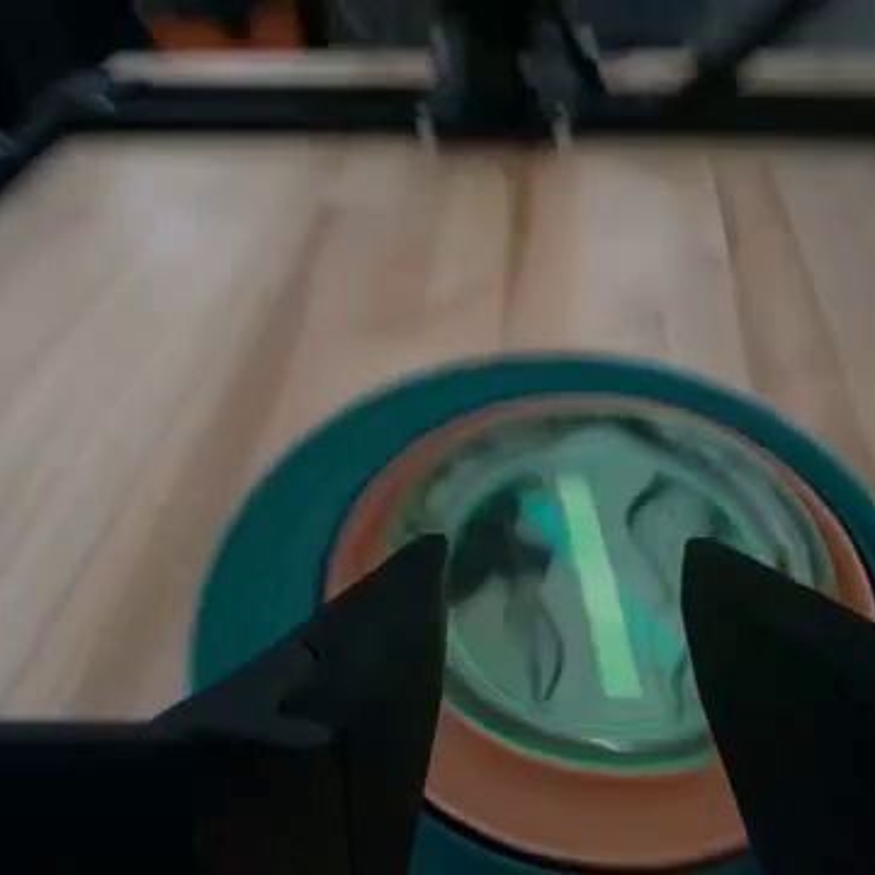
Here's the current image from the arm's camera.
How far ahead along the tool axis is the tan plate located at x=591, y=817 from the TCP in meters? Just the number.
0.076
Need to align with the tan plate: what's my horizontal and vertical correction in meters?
right 0.013 / down 0.119
